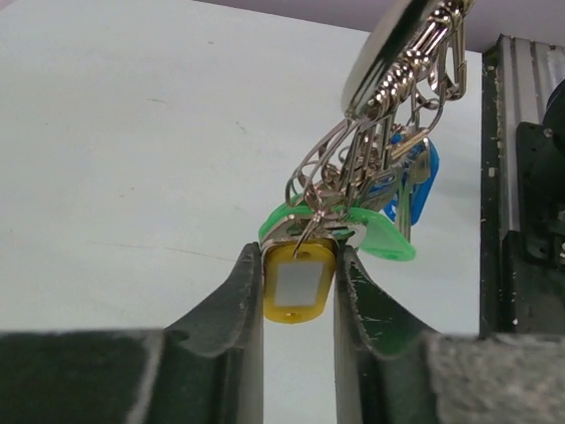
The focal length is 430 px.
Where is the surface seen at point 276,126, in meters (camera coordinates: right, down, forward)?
(-0.006, -0.100, 0.504)

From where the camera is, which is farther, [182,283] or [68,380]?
[182,283]

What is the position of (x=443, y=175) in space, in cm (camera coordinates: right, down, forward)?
(17.5, -3.9, 45.8)

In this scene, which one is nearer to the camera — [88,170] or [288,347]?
[288,347]

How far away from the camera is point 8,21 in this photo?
0.632 meters

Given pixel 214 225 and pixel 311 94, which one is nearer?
pixel 214 225

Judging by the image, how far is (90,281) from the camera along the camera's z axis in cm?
38.0

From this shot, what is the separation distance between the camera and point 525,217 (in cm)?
40.7

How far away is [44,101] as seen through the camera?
52.5 centimetres

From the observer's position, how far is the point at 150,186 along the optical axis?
446 millimetres

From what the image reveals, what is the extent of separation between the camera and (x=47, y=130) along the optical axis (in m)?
0.494

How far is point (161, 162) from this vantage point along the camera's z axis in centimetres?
46.6

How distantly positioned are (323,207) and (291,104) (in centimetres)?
41.8

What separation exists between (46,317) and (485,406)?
0.394 m

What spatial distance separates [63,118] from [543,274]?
531mm

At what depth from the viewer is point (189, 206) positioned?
43.1 centimetres

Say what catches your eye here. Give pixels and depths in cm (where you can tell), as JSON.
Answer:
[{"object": "yellow key", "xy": [295, 287]}, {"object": "table", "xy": [62, 129], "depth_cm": 49.6}, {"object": "keys", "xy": [367, 194]}, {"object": "thin wire clips", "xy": [353, 156]}]

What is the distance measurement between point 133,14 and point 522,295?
63.7 centimetres
